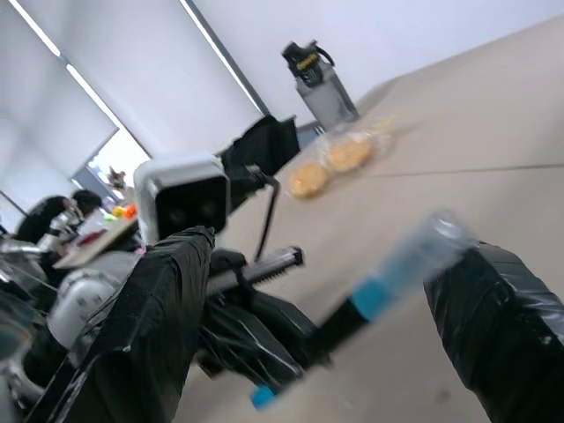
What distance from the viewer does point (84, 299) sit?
0.786ft

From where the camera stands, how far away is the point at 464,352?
0.074 metres

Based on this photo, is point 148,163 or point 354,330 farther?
point 148,163

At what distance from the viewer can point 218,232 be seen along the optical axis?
19.9 centimetres

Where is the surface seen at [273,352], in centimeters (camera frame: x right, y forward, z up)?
(-0.2, 12.4, -5.1)

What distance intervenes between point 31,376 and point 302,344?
0.786 ft

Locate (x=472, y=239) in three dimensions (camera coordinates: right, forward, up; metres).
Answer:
(0.045, 0.079, -0.006)

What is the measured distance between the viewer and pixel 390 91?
695mm

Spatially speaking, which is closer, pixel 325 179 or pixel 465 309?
pixel 465 309

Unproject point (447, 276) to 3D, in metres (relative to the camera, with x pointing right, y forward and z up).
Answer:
(0.039, 0.081, -0.015)

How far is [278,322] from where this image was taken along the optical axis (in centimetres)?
14.6

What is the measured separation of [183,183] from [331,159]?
1.138 feet

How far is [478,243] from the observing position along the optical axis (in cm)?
7.8

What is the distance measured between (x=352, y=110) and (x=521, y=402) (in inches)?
25.82

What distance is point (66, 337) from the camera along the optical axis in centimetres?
24.2

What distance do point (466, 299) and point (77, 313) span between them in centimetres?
25.1

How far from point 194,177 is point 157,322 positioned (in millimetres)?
122

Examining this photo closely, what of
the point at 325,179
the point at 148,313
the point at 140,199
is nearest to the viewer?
the point at 148,313

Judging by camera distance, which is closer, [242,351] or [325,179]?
[242,351]

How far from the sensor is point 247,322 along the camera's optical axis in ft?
0.476

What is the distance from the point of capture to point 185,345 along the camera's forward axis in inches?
2.90

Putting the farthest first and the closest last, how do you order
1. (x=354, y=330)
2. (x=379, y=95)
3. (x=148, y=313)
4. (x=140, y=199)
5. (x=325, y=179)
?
(x=379, y=95)
(x=325, y=179)
(x=140, y=199)
(x=354, y=330)
(x=148, y=313)

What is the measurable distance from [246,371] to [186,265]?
0.074 meters
